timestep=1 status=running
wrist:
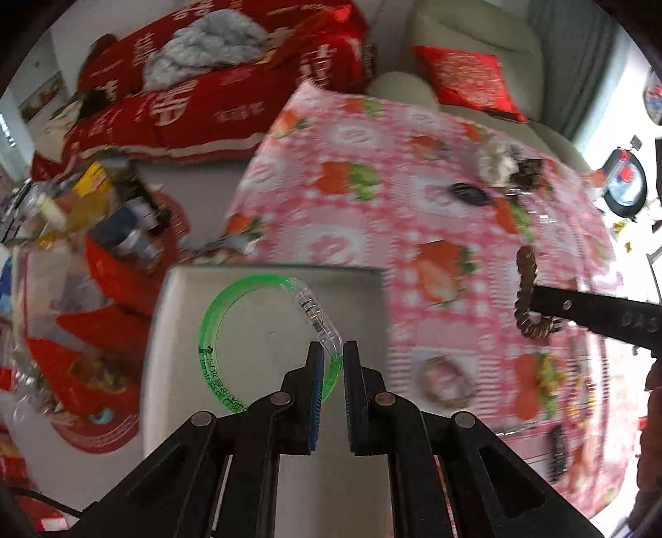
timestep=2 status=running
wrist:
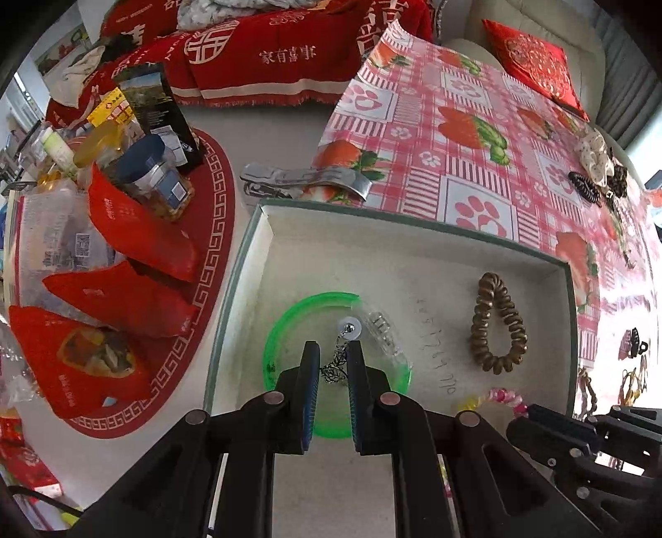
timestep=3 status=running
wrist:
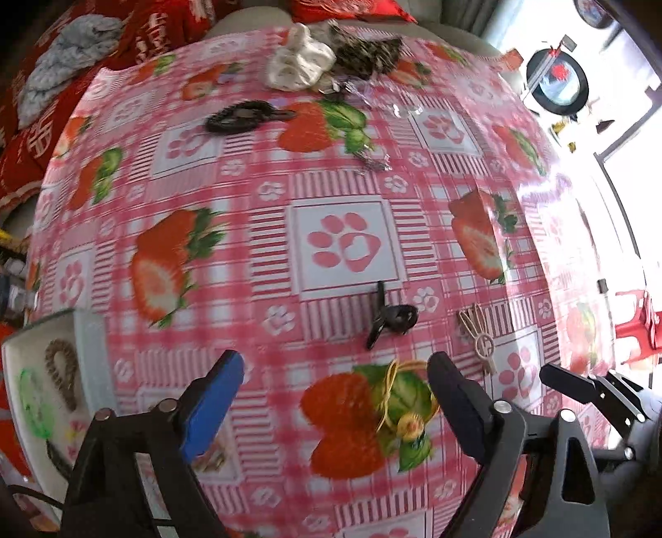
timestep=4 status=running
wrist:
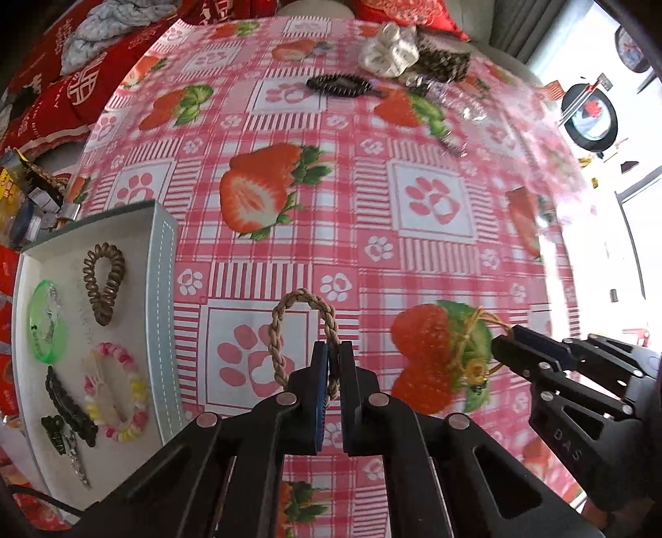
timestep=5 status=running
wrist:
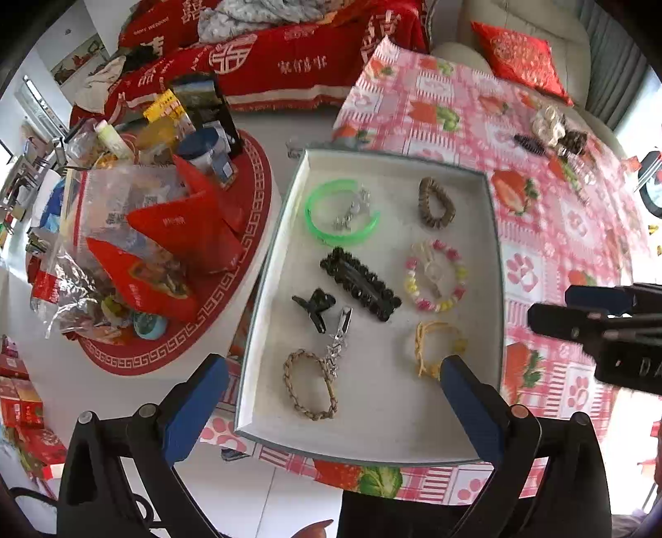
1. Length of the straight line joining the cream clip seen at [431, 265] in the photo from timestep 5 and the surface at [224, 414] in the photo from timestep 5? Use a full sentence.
As the crow flies, the cream clip seen at [431, 265] in the photo from timestep 5 to the surface at [224, 414] in the photo from timestep 5 is 23.5 centimeters.
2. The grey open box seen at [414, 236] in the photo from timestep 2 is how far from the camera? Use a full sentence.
The grey open box seen at [414, 236] in the photo from timestep 2 has a depth from the camera of 13.7 centimeters.
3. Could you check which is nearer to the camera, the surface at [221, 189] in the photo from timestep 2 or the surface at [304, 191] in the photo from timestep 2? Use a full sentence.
Out of the surface at [221, 189] in the photo from timestep 2 and the surface at [304, 191] in the photo from timestep 2, closest to the camera is the surface at [304, 191] in the photo from timestep 2.
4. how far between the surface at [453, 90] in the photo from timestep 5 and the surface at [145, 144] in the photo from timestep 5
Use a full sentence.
The distance separating the surface at [453, 90] in the photo from timestep 5 and the surface at [145, 144] in the photo from timestep 5 is roughly 65.8 centimeters.
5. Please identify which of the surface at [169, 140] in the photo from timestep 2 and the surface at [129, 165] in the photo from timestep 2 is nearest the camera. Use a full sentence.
Comparing the surface at [169, 140] in the photo from timestep 2 with the surface at [129, 165] in the photo from timestep 2, the nearer to the camera is the surface at [129, 165] in the photo from timestep 2.
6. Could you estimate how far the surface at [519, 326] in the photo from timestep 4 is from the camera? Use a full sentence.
The photo places the surface at [519, 326] in the photo from timestep 4 at a depth of 14.1 centimeters.
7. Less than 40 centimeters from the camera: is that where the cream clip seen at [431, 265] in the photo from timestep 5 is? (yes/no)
yes
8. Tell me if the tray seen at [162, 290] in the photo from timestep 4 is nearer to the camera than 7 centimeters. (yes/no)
no
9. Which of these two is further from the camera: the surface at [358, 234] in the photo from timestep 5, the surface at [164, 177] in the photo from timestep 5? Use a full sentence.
Comparing the surface at [358, 234] in the photo from timestep 5 with the surface at [164, 177] in the photo from timestep 5, the object at greater depth is the surface at [164, 177] in the photo from timestep 5.
